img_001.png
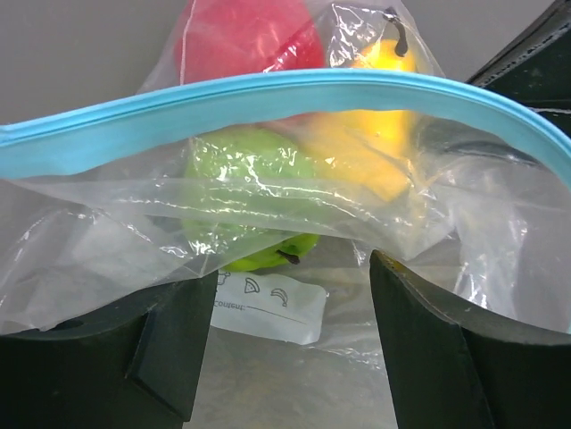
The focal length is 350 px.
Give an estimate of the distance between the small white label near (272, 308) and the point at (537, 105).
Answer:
15.7 centimeters
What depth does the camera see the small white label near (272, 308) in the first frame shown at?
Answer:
19.1 centimeters
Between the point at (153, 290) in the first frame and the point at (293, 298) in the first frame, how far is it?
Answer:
10.3 centimeters
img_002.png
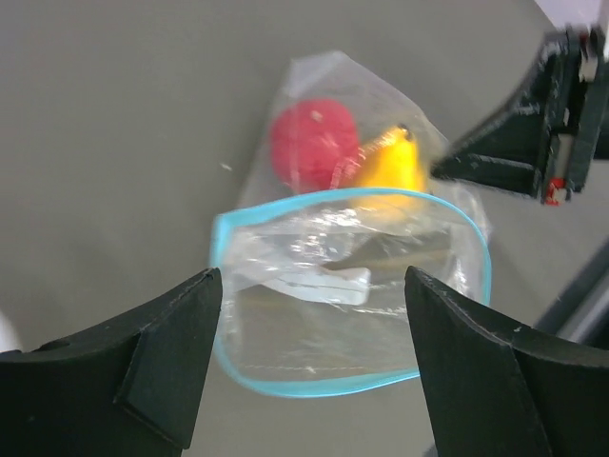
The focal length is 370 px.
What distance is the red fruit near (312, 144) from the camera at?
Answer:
27.6 centimeters
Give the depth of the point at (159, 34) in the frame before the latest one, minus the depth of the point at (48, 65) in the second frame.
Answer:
-8.6 centimeters
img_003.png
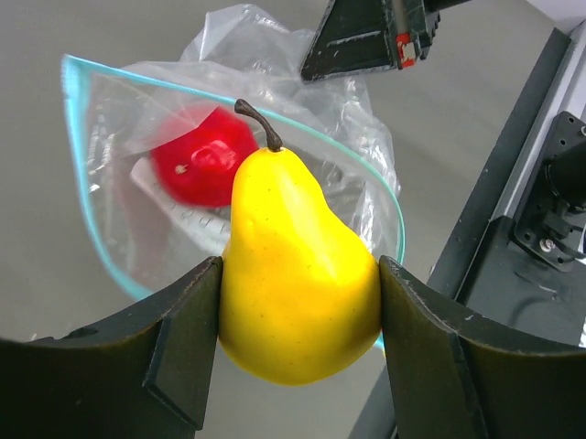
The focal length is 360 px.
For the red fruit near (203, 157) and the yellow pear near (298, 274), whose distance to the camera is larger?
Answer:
the red fruit
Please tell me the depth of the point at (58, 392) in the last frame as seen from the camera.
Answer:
5.2 centimeters
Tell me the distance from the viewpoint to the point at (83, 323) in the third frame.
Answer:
24.8 centimeters
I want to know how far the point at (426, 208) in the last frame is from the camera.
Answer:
34.8 centimeters
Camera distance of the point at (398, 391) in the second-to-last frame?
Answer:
32.3 centimeters
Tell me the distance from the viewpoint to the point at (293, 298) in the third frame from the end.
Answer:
19.2 centimeters
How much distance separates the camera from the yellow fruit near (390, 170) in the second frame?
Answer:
29.4 centimeters
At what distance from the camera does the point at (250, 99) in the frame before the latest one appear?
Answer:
34.7 centimeters
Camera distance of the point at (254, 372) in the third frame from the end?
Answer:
18.4 centimeters
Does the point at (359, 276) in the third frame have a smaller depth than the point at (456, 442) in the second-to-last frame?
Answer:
no
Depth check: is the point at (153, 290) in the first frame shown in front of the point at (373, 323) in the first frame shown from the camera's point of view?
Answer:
yes
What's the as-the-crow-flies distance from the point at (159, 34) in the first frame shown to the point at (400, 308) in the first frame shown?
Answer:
21.0 centimeters
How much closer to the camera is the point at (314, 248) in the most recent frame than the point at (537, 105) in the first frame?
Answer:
2.4 centimeters
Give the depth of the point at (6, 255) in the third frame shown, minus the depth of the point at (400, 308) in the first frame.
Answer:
14.3 centimeters
